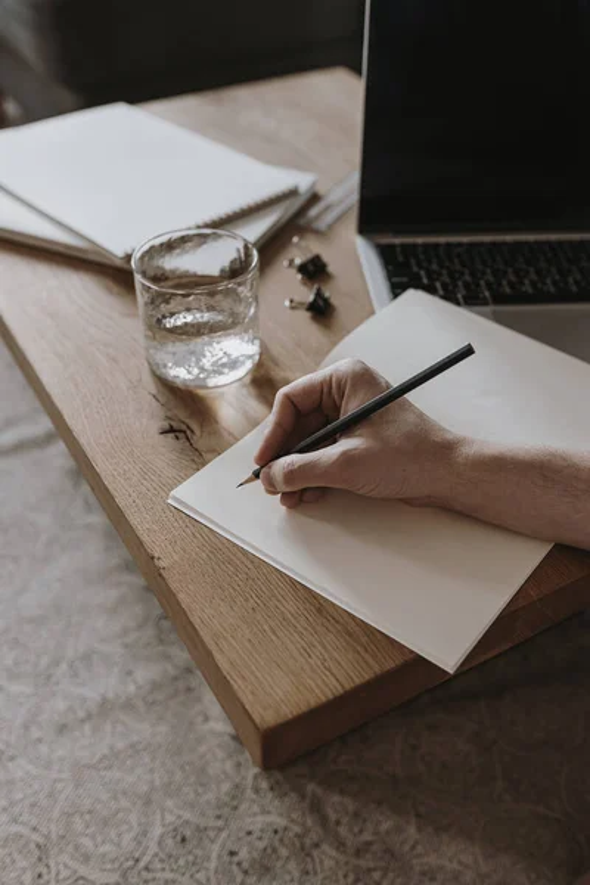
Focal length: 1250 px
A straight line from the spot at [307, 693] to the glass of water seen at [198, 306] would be 11.4 inches long.
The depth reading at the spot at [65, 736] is 36.7 inches.
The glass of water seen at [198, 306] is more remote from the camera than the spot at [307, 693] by 6.6 inches.
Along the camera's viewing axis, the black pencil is 28.7 inches out.
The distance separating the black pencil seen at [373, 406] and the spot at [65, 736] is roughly 15.0 inches.
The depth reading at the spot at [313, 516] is 29.1 inches.
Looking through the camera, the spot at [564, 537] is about 28.5 inches away.
